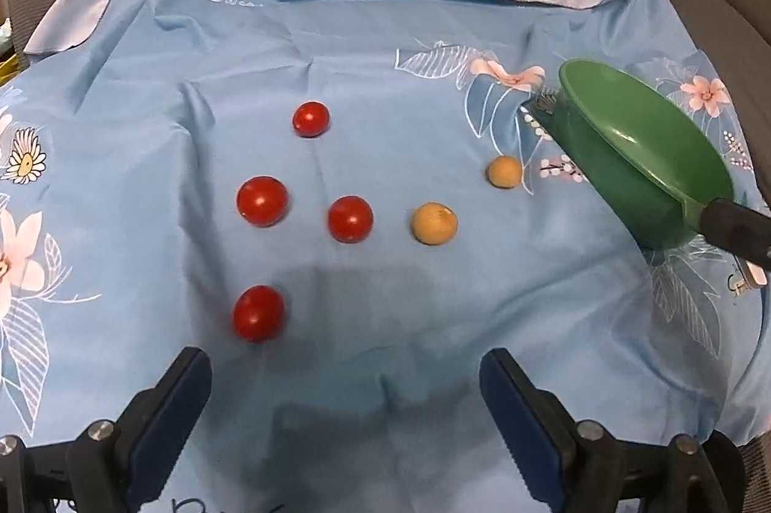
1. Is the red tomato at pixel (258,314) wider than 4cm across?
nope
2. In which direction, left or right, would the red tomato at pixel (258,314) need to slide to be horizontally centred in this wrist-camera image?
right
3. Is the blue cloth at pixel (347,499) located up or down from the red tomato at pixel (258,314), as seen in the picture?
down
